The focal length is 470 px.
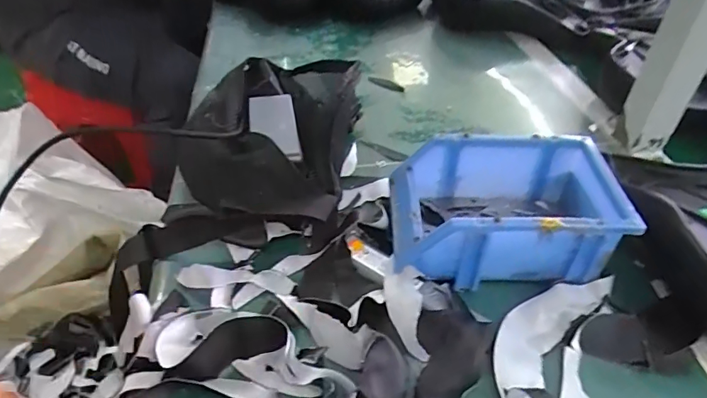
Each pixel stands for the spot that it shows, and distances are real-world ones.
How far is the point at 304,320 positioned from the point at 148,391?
115 mm

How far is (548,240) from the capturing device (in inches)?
14.44

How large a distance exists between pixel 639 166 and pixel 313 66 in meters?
0.404

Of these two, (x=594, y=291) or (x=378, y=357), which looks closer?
(x=378, y=357)

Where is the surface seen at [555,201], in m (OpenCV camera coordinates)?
(0.201, 0.003, 0.471)

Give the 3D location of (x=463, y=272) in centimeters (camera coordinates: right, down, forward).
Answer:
(9.0, 6.0, 38.5)

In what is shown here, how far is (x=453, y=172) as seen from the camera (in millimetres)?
454

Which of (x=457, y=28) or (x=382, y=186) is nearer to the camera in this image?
(x=382, y=186)

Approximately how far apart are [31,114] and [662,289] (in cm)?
143.2

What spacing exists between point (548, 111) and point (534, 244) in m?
0.418

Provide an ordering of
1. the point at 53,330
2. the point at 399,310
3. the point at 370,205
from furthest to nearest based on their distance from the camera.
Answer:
the point at 53,330 > the point at 370,205 > the point at 399,310

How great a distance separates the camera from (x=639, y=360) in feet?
1.128

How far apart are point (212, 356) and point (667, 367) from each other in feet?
1.064

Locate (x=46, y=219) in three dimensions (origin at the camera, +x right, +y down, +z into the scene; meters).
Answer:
(-0.531, 0.035, 0.819)

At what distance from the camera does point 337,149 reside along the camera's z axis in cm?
43.9

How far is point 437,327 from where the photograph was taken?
350mm

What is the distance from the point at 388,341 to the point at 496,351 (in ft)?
0.278

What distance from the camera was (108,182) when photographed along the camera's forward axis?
47.87 inches

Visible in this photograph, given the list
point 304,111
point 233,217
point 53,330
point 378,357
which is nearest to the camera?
point 378,357

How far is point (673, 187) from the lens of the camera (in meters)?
0.430

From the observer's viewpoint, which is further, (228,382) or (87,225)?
(87,225)

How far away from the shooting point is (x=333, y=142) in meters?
0.427

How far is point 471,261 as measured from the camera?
0.375 meters
